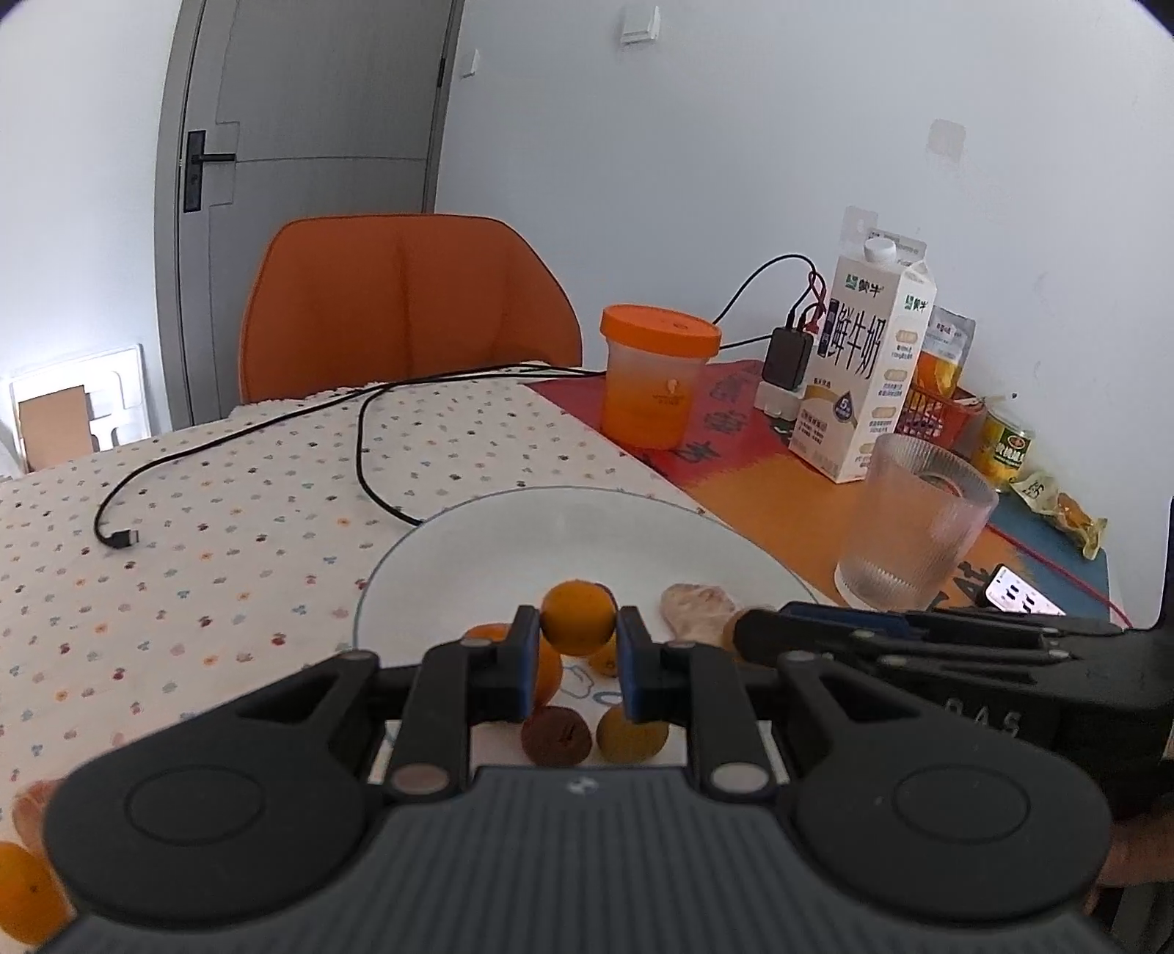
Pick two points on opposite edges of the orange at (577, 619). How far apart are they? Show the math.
Physical size ≈ 2.1 cm
Edge pixels: (573, 656), (582, 580)
Size in pixels = √((582 - 573)² + (656 - 580)²) = 77 px
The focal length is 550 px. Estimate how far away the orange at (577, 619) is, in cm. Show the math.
Depth = focal length · physical size / size in pixels = 550 · 2.1 / 77 = 15.0 cm
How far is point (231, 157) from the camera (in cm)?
106.0
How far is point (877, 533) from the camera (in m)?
0.29
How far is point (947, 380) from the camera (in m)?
0.59
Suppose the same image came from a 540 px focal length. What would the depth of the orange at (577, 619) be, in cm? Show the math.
Depth = focal length · physical size / size in pixels = 540 · 2.1 / 77 = 14.7 cm
